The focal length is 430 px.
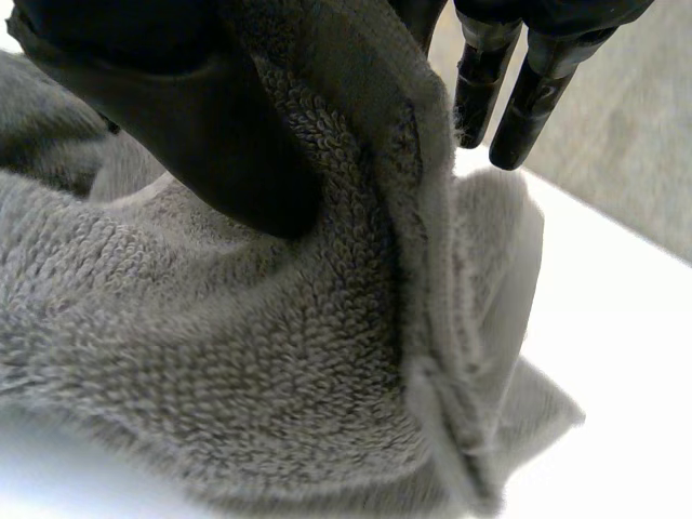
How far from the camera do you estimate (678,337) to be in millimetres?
375

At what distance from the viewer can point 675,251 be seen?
538 millimetres

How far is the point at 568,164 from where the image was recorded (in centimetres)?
61.8

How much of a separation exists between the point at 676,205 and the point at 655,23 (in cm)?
22.6

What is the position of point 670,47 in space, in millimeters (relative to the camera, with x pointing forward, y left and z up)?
(510, -397, 253)

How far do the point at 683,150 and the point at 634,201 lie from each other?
7.9 cm

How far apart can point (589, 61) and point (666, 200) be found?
21.3cm

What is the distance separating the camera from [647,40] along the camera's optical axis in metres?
0.526

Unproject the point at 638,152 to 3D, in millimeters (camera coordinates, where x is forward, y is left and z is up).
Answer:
(551, -387, 135)

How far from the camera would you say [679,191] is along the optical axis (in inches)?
20.70

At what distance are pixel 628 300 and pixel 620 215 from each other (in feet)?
0.739

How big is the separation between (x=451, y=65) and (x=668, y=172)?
0.374 metres

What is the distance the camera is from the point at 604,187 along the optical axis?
0.586 metres

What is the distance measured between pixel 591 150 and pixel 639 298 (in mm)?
266

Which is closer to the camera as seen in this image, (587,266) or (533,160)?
(587,266)

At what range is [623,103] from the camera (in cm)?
55.5

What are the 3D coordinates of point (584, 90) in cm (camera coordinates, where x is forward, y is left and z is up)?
(58.6, -33.6, 23.0)

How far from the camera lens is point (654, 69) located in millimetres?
525

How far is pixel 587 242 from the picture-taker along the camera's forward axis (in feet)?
1.612
